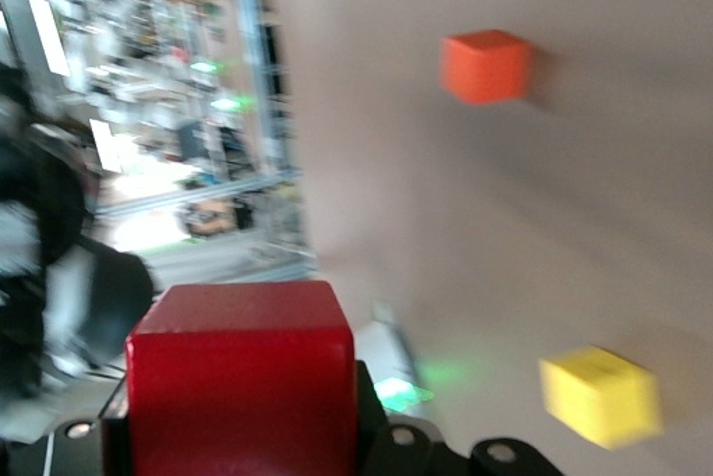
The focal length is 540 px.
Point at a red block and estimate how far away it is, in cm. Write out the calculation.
Position in the image: (242, 367)
Opposite edges: (129, 407), (354, 399)
Apparent span = sqrt((354 - 129)**2 + (407 - 399)**2) = 225 px
Real span ~ 5.2 cm
Depth = focal length * real span / apparent span = 540 * 5.2 / 225 = 12.5 cm
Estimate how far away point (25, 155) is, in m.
0.271
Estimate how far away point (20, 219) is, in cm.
27.2
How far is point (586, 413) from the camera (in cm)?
40.6
